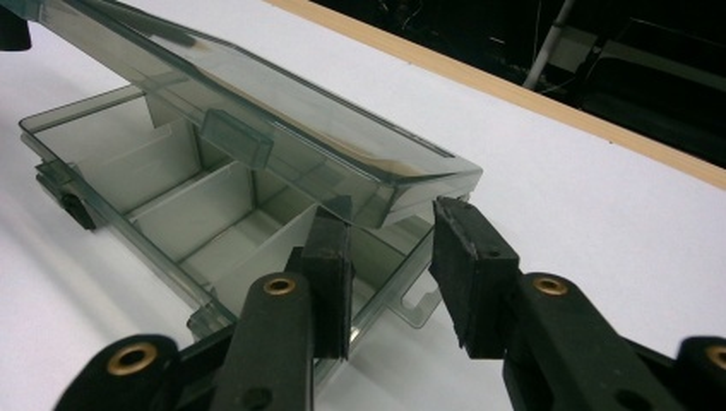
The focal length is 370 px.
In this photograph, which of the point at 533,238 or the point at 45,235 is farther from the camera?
the point at 533,238

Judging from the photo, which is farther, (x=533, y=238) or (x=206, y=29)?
(x=206, y=29)

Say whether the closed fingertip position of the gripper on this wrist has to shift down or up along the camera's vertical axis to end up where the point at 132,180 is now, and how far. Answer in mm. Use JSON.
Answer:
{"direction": "up", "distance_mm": 19}

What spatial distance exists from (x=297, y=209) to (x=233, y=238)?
38mm

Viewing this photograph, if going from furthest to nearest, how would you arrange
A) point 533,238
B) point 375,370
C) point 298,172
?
point 533,238 > point 375,370 > point 298,172

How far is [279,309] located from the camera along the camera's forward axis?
0.200ft

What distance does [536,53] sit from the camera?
1.635 m

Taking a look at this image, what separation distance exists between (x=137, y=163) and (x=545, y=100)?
401 millimetres

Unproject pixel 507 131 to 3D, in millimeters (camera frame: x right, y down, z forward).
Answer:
(121, -62, 310)

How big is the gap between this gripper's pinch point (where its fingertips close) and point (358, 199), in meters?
0.030

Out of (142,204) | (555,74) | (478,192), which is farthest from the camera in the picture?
(555,74)

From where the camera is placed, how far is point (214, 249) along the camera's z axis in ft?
0.637

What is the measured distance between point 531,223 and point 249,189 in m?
0.175

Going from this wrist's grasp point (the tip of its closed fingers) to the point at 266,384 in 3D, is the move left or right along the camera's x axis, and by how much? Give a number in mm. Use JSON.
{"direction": "left", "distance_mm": 21}

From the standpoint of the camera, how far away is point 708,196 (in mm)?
278

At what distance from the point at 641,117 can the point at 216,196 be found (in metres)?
1.005

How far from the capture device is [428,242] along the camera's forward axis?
0.546 ft

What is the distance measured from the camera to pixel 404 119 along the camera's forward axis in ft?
1.001

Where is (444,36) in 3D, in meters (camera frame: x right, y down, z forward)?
(0.418, -0.858, 1.894)

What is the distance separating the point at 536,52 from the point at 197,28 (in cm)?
164.3

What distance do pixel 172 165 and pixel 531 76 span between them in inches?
62.18

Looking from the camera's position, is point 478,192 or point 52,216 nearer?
point 52,216

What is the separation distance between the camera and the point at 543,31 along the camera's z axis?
5.105 ft

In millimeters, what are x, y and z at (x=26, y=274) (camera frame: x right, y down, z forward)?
(-156, 33, 172)

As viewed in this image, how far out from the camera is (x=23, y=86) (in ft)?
0.897

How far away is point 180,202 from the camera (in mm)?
167

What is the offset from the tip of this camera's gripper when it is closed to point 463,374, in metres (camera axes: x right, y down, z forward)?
(0.036, 0.069, 0.053)
